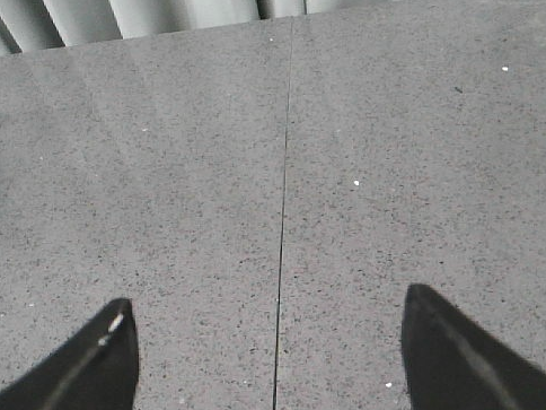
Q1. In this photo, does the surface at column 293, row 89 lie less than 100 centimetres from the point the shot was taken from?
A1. yes

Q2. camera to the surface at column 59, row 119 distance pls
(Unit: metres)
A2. about 0.620 metres

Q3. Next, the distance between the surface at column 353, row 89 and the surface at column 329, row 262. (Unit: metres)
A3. about 0.216 metres

